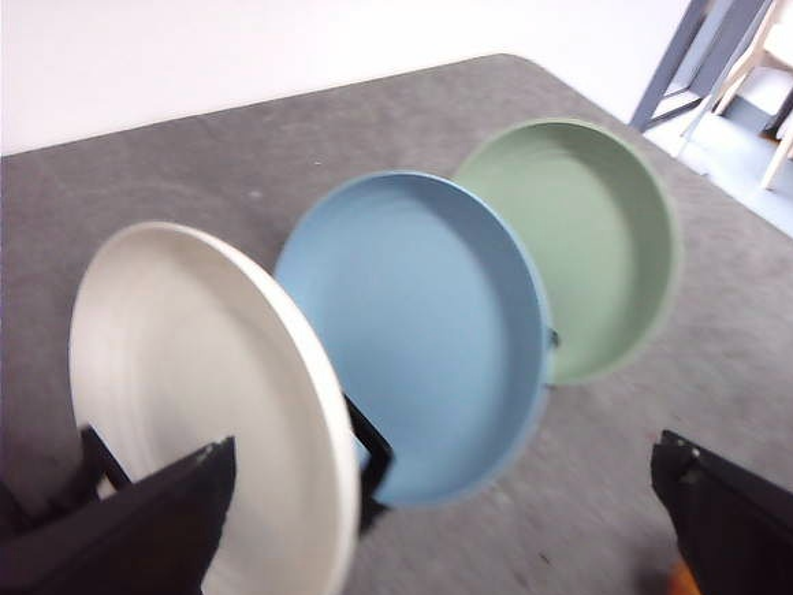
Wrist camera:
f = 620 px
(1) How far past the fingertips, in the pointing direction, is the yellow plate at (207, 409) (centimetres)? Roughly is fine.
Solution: roughly 19 cm
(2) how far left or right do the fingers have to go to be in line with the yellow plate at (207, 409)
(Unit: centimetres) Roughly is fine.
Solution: left by 13 cm
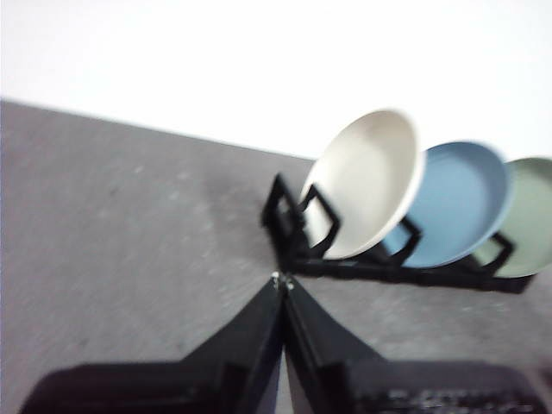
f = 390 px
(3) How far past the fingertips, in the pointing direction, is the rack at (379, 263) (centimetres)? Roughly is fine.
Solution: roughly 35 cm
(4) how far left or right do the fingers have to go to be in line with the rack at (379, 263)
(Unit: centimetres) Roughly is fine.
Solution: right by 13 cm
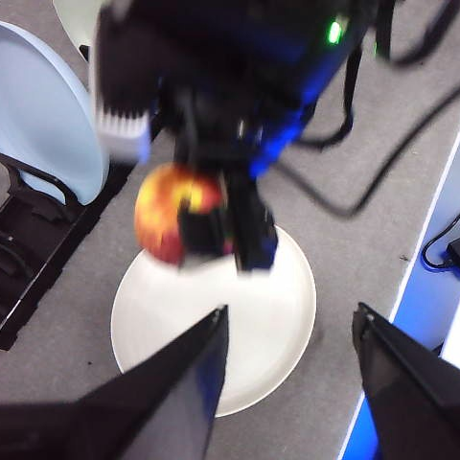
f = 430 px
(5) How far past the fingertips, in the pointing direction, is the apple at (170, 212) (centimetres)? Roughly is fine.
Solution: roughly 11 cm
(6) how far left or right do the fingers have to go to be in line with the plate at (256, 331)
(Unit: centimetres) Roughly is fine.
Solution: left by 3 cm
